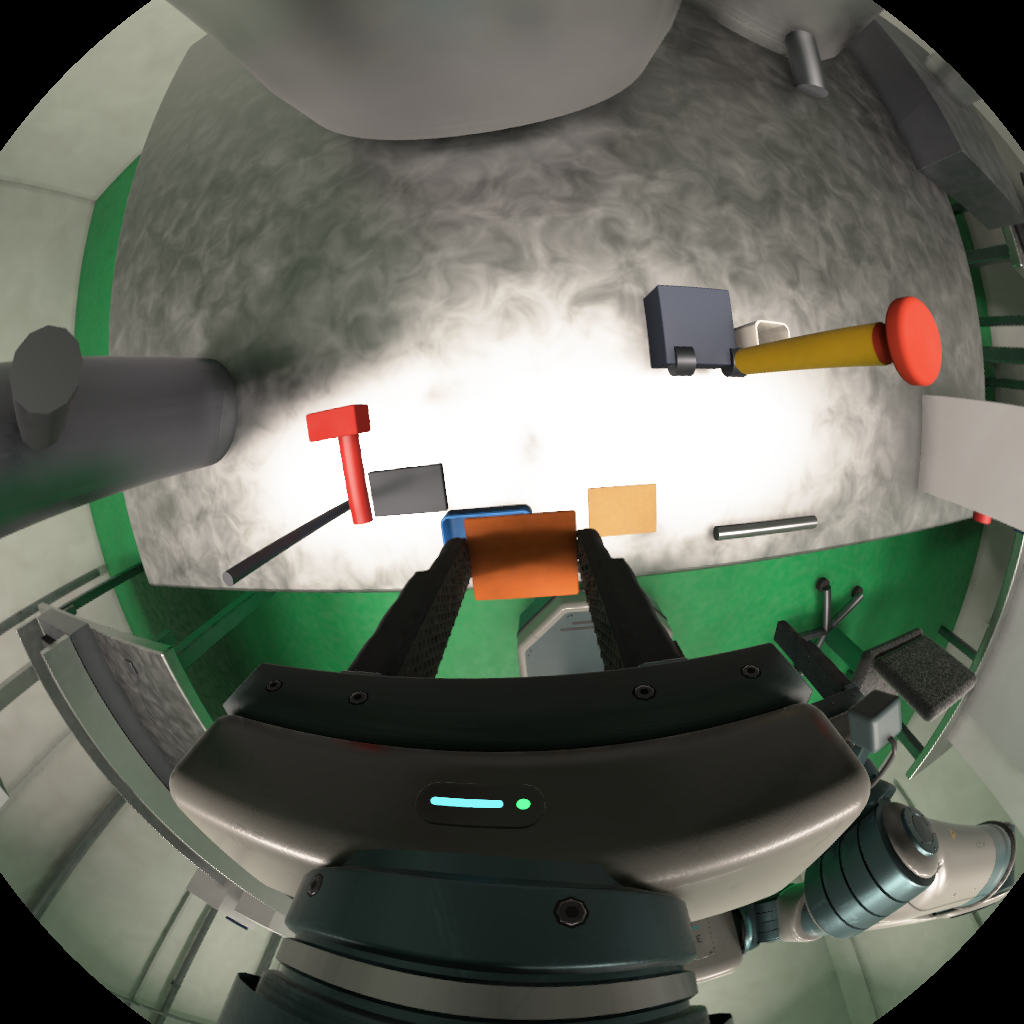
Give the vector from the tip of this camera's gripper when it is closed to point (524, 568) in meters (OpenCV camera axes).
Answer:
(0.001, 0.008, -0.001)

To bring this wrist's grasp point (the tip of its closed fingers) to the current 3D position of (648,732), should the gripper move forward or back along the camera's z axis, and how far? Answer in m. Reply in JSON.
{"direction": "back", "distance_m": 0.153}

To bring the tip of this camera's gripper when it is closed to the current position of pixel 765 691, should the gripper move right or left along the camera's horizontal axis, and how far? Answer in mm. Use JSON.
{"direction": "right", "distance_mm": 43}

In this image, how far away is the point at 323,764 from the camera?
0.162ft

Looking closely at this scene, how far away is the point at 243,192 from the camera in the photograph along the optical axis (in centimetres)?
35.0

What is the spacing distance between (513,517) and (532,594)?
0.047m

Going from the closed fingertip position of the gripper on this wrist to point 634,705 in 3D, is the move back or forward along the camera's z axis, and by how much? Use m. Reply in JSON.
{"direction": "back", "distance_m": 0.145}

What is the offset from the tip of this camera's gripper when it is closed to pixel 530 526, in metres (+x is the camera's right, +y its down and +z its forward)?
(0.004, -0.015, -0.008)

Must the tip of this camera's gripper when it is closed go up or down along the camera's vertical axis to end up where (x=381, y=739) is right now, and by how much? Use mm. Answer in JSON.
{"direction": "down", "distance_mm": 19}

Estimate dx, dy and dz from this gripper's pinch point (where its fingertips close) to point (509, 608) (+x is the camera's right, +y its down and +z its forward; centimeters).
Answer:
(-1.6, 36.1, 126.0)

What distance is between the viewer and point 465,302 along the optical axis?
0.405 metres

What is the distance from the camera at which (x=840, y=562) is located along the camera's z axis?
132.9cm

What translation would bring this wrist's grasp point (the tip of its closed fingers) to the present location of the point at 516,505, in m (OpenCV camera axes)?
(-0.001, -0.031, 0.253)

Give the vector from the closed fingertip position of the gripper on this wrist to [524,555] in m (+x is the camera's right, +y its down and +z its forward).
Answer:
(0.001, 0.001, -0.003)

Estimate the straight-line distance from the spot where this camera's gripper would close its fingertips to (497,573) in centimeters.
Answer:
1.8

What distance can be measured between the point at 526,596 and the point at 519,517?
47 mm

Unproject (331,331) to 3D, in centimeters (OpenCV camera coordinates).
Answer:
(-23.9, -23.9, 42.1)

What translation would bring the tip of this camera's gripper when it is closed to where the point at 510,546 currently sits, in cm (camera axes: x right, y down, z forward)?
(-0.7, -0.4, -0.4)

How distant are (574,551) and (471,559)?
0.057m

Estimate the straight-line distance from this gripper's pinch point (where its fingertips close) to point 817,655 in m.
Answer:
0.299
